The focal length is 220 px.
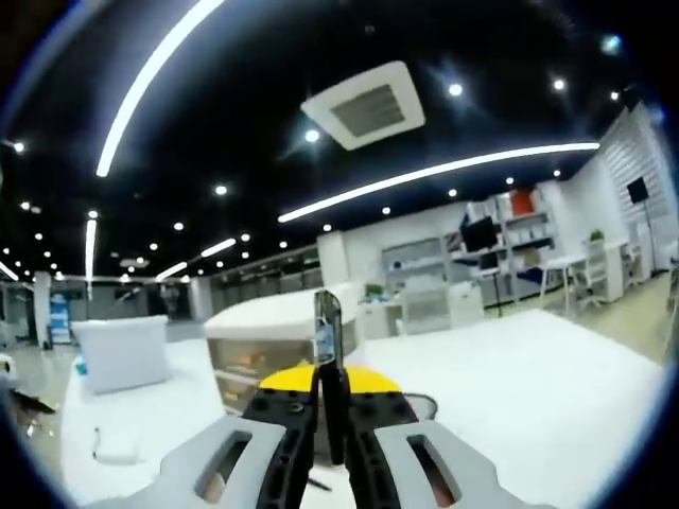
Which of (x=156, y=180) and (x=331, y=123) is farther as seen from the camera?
(x=156, y=180)

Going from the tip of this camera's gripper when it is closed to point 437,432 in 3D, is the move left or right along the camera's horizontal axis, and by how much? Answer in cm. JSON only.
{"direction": "right", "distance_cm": 2.3}

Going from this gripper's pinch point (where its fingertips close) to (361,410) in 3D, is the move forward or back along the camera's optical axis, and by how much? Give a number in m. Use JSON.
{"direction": "back", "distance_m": 0.057}

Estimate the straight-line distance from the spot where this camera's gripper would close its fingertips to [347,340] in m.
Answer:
0.194

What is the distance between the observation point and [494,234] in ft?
6.996

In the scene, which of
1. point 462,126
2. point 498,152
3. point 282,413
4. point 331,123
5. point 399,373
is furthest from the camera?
point 498,152

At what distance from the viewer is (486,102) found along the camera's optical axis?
1613 millimetres

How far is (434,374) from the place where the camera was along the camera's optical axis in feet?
1.534

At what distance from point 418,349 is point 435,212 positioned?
4842 millimetres

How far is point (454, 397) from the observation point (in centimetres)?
33.8

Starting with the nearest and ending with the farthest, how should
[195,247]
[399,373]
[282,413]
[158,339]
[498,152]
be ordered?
[282,413] → [399,373] → [158,339] → [498,152] → [195,247]

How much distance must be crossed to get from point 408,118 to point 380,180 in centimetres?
164.7

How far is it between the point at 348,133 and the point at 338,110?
1.170ft

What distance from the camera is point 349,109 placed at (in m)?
1.625

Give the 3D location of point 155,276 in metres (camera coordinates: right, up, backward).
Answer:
(-5.088, -0.373, -4.898)

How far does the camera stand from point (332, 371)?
102 mm

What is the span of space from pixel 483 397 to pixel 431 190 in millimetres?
4531

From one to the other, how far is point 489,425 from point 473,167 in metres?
4.168

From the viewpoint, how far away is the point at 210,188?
285.5 cm

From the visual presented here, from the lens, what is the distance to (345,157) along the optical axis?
2.775 metres

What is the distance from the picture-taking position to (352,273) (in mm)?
5568

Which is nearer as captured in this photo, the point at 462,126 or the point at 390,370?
the point at 390,370

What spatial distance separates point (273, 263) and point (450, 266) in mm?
4203

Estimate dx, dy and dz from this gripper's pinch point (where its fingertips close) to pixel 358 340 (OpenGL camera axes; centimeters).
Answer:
(2.7, -7.0, -21.8)

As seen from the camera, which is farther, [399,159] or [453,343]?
[399,159]

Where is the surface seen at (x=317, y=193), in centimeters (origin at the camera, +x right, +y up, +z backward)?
(-28.1, 118.1, -367.8)

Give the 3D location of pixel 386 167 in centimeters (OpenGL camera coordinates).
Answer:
(79.3, 145.7, -311.8)
